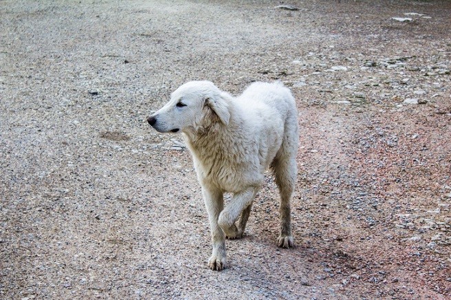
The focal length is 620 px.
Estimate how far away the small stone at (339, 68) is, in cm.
1094.5
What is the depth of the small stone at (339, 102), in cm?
957.8
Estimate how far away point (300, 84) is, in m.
10.305
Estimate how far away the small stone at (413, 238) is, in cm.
616.0
